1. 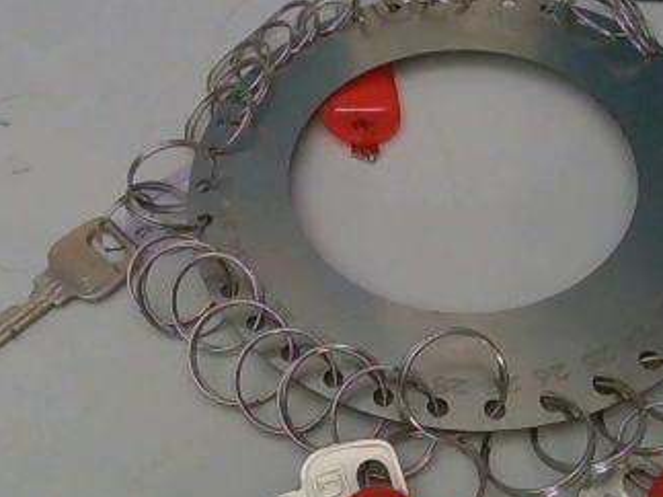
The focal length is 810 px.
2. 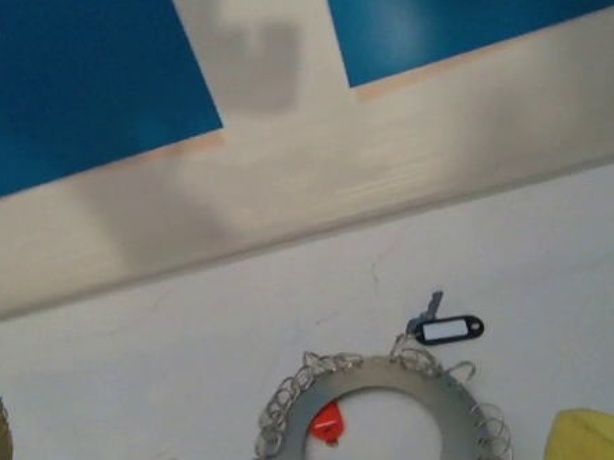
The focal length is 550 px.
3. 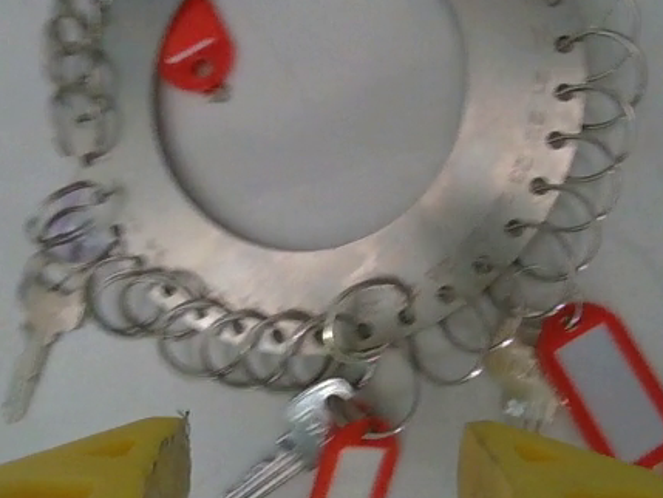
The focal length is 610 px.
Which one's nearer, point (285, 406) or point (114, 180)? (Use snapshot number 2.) Point (285, 406).
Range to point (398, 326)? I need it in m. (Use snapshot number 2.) 0.414 metres.
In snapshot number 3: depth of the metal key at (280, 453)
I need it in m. 0.164 metres.
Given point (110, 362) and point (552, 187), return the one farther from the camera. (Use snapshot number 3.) Point (110, 362).
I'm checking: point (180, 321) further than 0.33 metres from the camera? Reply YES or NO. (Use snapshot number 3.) NO.
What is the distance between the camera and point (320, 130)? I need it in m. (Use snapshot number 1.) 0.224 metres.
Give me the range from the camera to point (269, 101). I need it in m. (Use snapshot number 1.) 0.228 metres.
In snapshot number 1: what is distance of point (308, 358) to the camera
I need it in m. 0.181 metres.
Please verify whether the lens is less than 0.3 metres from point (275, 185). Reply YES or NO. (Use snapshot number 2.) NO.
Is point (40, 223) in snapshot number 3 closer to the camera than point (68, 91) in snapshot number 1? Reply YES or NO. YES.
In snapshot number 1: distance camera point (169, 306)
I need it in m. 0.193 metres.
